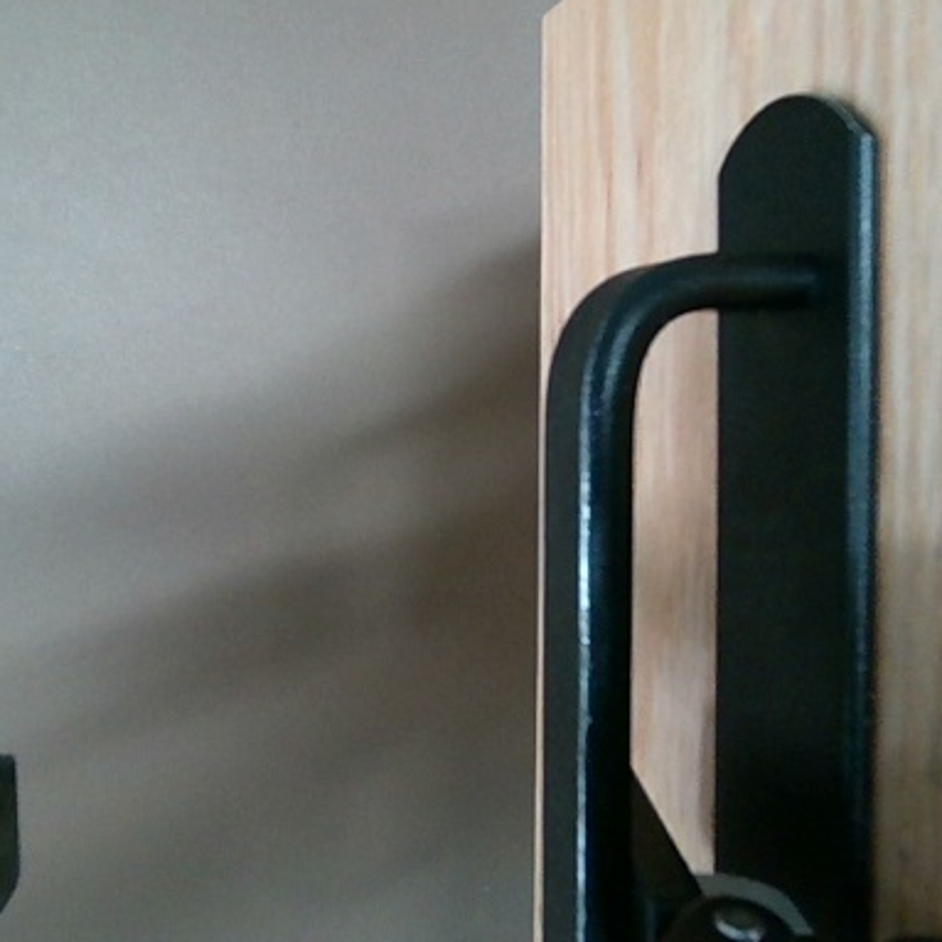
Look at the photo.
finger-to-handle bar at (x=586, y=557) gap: 0.074 meters.
